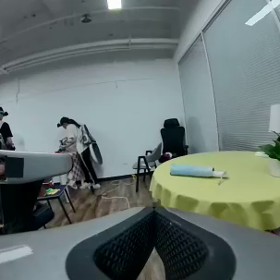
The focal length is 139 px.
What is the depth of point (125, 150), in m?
2.979
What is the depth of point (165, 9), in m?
2.323
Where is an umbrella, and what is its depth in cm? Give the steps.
Location: (196, 171)
Edge pixels: (170, 169), (225, 174)
Size in pixels = sqrt((225 - 170)^2 + (174 - 169)^2) = 55 px
Actual size ≈ 31.8 cm
Distance = focal length * actual size / size in pixels = 139 * 31.8 / 55 = 80.4 cm
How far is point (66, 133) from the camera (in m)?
2.721
